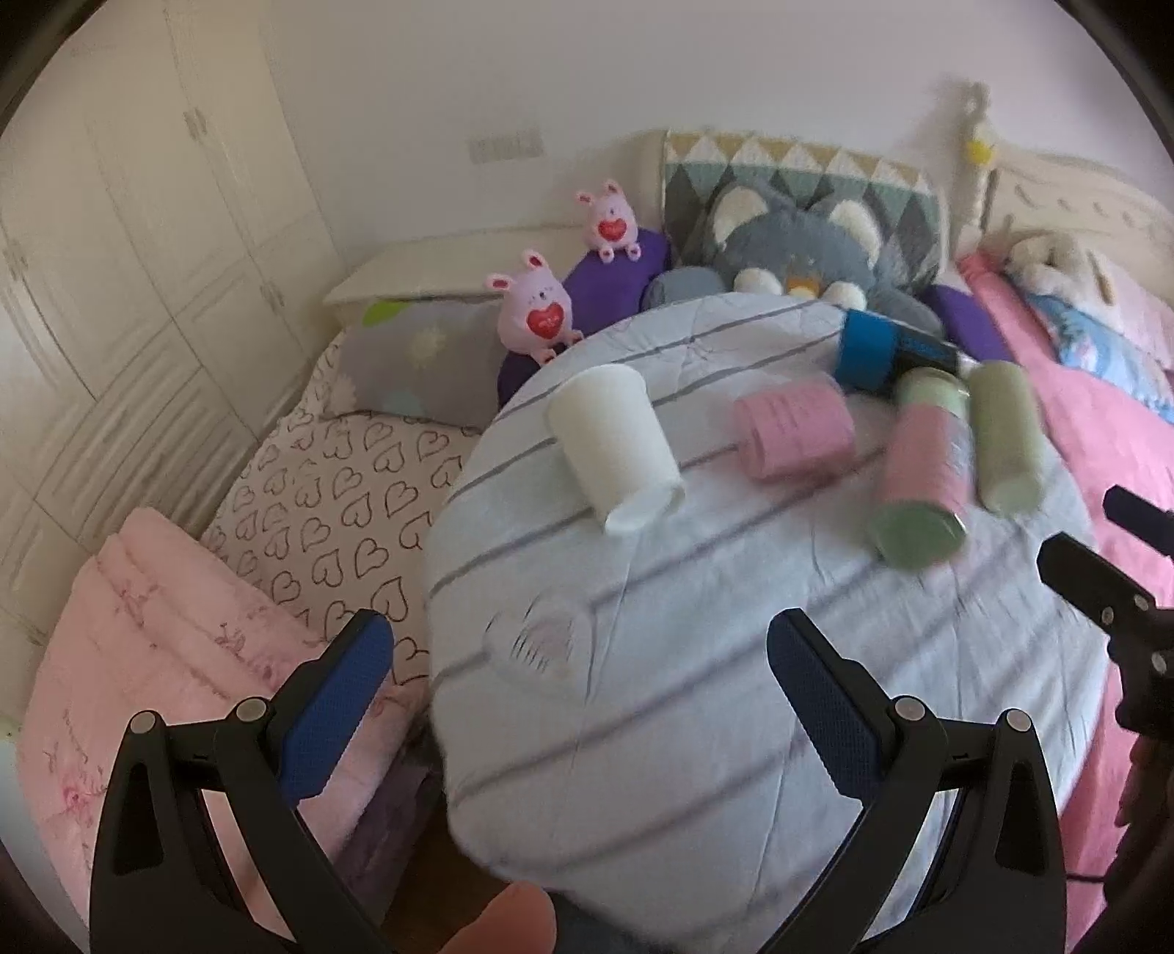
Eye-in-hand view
1. After mirroring the image left-to-right, would the blue-and-black cup at column 892, row 353 sit to the right or left of the white cup at column 613, row 448?
[A] right
[B] left
[B]
2. If you stood where the camera is, facing the same way, which way, right or left, would you turn your head to look straight at the blue-and-black cup at column 892, row 353?
[A] right
[B] left
[A]
3. From the camera's view, which of right or left makes the statement 'the pink cup at column 797, row 426 lies to the ___ of the white cup at column 613, row 448' true?
[A] right
[B] left
[A]
